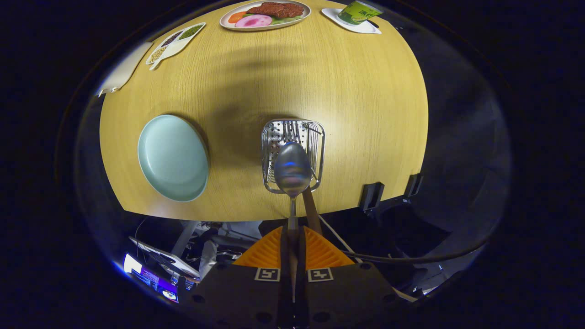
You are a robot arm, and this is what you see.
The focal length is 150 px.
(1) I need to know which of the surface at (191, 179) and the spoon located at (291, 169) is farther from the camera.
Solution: The surface at (191, 179)
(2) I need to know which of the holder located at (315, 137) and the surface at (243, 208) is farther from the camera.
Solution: The surface at (243, 208)
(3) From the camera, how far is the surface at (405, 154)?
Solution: 33 centimetres
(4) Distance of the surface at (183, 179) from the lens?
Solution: 27 centimetres
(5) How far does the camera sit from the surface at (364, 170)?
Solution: 33 centimetres
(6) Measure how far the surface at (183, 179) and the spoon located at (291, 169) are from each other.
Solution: 28 centimetres
